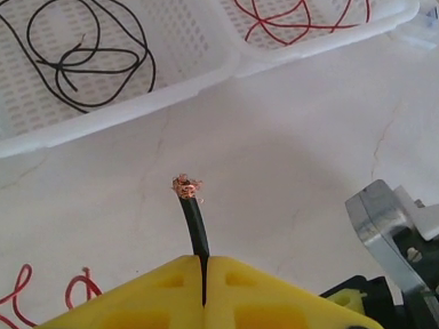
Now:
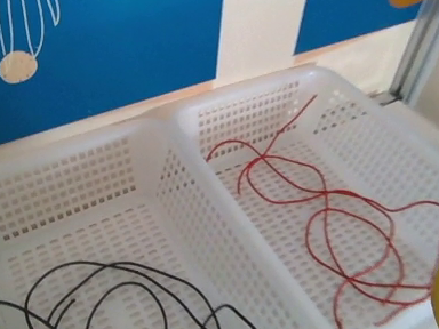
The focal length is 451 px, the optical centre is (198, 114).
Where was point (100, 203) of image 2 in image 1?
out of view
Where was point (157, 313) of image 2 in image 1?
[92, 24]
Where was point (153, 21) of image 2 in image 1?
out of view
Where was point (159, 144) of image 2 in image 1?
out of view
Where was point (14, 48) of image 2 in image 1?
out of view
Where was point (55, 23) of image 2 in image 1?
out of view
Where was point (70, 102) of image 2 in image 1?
out of view
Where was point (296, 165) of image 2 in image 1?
out of view
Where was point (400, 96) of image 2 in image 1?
out of view
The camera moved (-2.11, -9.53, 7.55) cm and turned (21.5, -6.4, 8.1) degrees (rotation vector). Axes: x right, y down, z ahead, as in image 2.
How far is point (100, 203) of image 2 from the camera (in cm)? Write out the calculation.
Match in image 1: out of view, so can't triangulate
Depth ≈ 55.1 cm
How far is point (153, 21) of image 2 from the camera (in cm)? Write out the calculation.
Match in image 1: out of view, so can't triangulate
Depth ≈ 47.0 cm
